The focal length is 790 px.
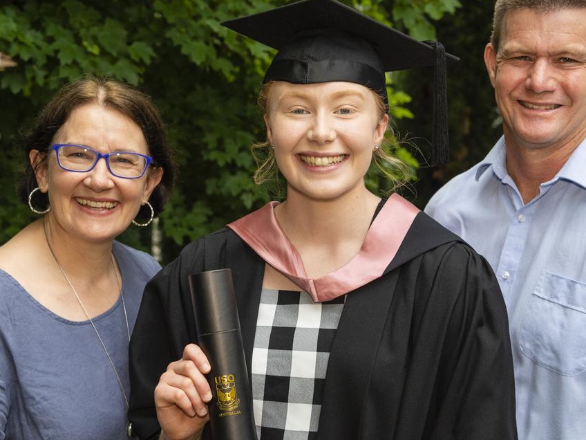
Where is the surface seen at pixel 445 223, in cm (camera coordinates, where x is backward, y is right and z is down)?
(-289, 56, 1)

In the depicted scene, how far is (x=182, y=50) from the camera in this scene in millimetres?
4240

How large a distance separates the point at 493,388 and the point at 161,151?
143cm

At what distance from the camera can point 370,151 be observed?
2.26 m

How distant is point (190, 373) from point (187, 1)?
9.77 ft

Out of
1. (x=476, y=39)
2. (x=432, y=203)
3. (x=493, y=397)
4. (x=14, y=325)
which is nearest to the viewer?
(x=493, y=397)

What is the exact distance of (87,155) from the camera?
2635 mm

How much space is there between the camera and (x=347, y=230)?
7.60 ft

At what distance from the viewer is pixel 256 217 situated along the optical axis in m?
2.44

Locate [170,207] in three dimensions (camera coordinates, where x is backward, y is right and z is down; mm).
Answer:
(-4599, -711, -70)

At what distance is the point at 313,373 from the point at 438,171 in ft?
22.6

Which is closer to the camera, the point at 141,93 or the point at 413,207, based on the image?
the point at 413,207

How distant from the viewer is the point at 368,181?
4.73m

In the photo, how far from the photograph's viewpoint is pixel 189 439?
2275 mm

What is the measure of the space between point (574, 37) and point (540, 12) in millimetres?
133

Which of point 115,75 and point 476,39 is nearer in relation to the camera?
point 115,75

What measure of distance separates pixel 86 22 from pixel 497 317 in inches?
116

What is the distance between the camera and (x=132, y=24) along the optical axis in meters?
4.52

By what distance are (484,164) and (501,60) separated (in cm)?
39

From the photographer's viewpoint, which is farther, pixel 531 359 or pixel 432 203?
pixel 432 203

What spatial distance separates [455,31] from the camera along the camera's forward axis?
8.75 metres

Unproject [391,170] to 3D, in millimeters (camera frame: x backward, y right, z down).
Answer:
(-2956, 368, -185)

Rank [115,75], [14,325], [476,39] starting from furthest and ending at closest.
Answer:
[476,39]
[115,75]
[14,325]
